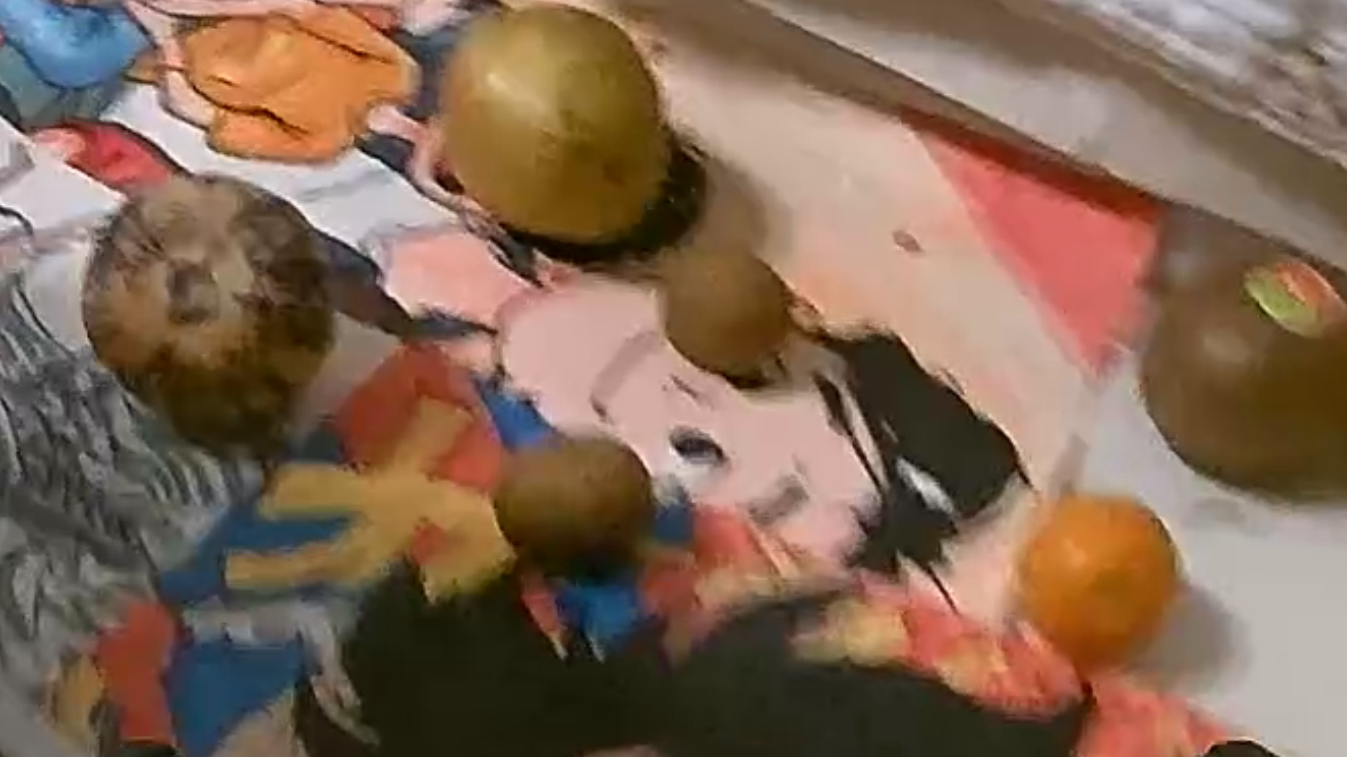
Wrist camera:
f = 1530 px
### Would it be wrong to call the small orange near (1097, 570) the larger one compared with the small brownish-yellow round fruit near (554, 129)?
Yes.

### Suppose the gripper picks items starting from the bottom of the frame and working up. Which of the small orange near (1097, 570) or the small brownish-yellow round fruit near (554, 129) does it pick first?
The small orange.

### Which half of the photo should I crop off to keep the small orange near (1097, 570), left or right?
Left.

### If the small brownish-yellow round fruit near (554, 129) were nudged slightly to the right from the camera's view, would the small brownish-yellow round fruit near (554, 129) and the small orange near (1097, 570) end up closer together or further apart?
Closer together.

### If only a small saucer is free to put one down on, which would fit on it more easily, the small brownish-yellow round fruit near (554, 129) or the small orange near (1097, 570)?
The small orange.

